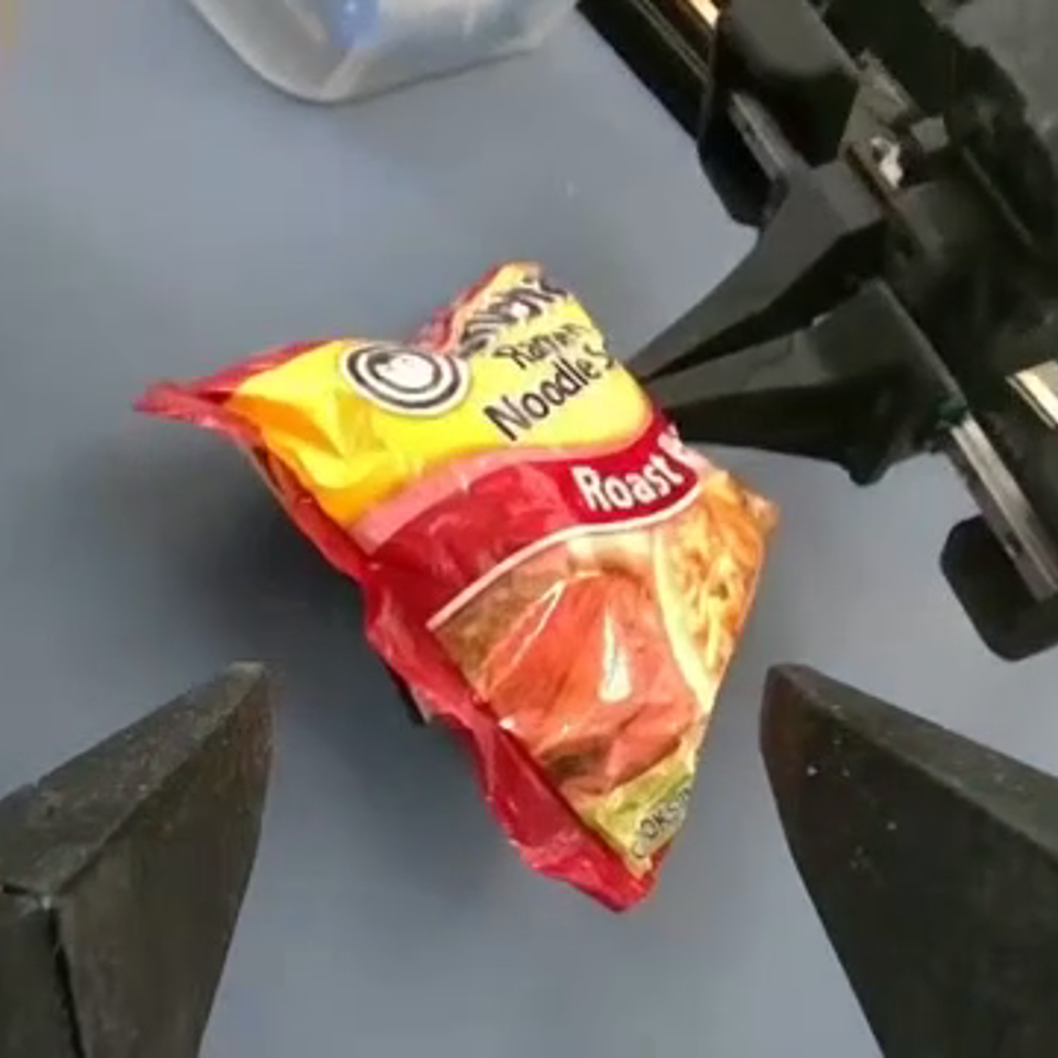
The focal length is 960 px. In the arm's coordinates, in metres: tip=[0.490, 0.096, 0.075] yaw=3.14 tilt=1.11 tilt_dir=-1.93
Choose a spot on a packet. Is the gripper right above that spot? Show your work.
Packet: at (480, 471)
Spot straight below the gripper: (252, 871)
Error right in the picture ≈ 0.010 m
Error up in the picture ≈ 0.054 m
Picture right, in the arm's axes = (cos(yaw), sin(yaw)) = (cos(3.14), sin(3.14)) = (-1.000, 0.002)
Picture up, in the arm's axes = (-sin(yaw), cos(yaw)) = (-0.002, -1.000)
Move = error right × picture right + error up × picture up = 0.010 × (-1.000, 0.002) + 0.054 × (-0.002, -1.000) = (-0.010, -0.054) m
Goal = tip + move = (0.490, 0.096) + (-0.010, -0.054) = (0.480, 0.042) m
Distance to move = √((-0.010)² + (-0.054)²) = 0.055 m
Lined up (within 0.02 m)? 0.055 ≥ 0.02, so no
